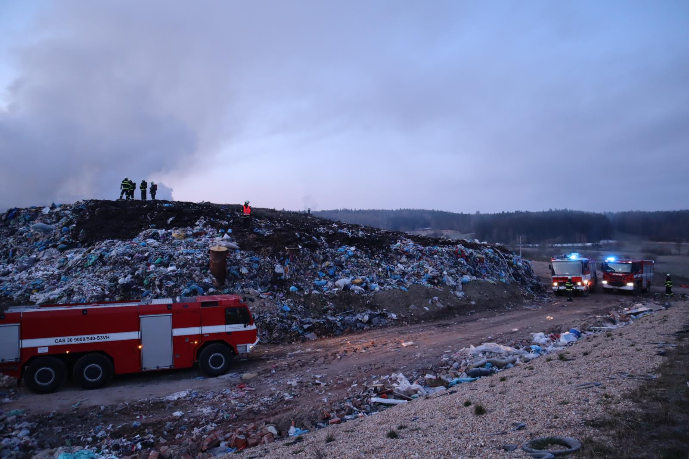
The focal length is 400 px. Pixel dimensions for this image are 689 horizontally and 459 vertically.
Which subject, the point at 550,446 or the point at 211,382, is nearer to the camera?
the point at 550,446

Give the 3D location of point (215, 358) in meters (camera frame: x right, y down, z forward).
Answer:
(-3.29, 3.30, 10.08)

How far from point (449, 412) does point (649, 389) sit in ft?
8.98

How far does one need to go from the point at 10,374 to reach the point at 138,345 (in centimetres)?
258

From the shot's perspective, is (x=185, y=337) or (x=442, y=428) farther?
(x=185, y=337)

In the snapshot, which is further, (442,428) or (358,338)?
(358,338)

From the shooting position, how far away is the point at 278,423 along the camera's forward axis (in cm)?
728

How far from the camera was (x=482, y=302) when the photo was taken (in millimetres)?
19391

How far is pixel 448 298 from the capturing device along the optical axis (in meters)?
18.4

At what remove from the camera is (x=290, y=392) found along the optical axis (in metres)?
8.90

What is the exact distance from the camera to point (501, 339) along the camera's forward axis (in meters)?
12.5

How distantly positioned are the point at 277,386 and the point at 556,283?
19803 millimetres

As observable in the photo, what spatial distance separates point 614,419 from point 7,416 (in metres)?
10.1

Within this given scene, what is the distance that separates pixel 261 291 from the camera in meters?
15.6

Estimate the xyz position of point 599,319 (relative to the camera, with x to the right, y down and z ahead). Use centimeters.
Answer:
(920, 325, 1424)

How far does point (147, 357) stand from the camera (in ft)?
31.3

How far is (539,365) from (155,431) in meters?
7.70

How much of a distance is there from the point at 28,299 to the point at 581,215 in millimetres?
79210

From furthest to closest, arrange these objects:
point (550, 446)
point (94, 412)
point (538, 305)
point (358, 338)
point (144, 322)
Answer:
point (538, 305) → point (358, 338) → point (144, 322) → point (94, 412) → point (550, 446)

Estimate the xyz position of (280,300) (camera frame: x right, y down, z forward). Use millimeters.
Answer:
(-2454, 2754, 15266)

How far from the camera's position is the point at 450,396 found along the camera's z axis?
708 centimetres

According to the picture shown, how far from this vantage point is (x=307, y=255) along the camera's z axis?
58.6 ft

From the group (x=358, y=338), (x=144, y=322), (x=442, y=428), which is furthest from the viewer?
(x=358, y=338)
